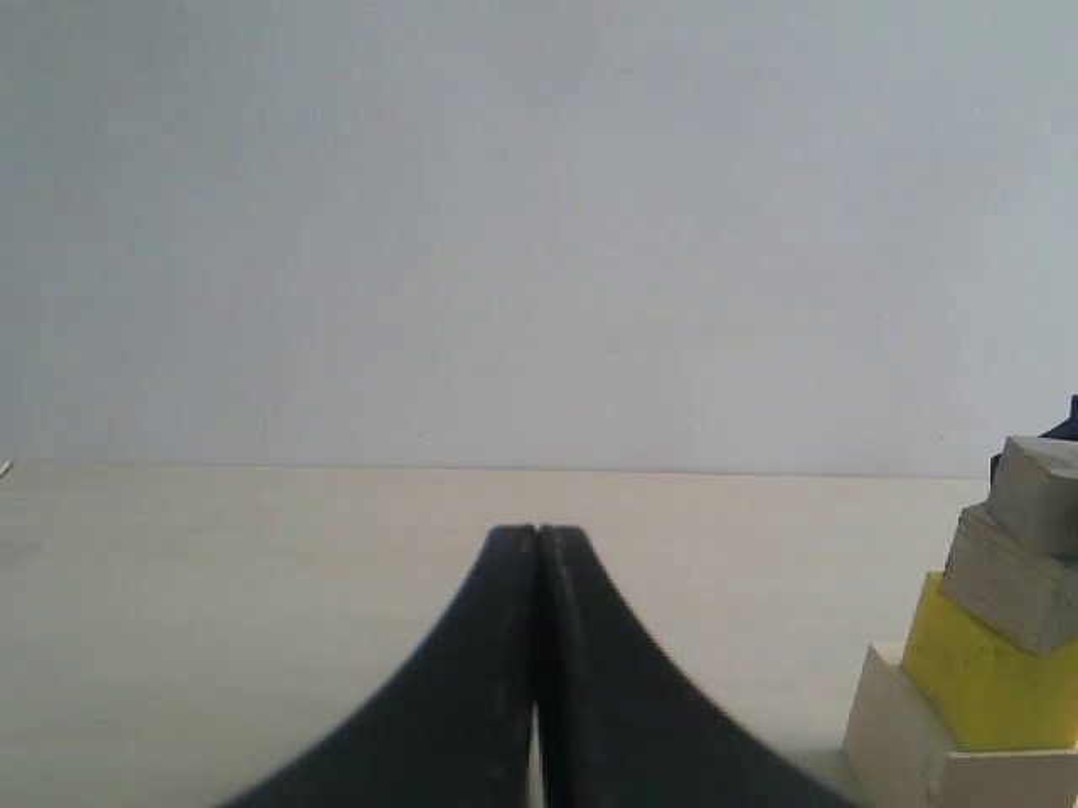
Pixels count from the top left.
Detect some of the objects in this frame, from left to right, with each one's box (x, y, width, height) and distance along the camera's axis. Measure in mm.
beige wooden block: [844, 643, 234, 165], 430 mm
yellow block: [901, 572, 177, 180], 386 mm
beige wooden block: [940, 503, 138, 152], 367 mm
beige wooden block: [987, 438, 91, 118], 358 mm

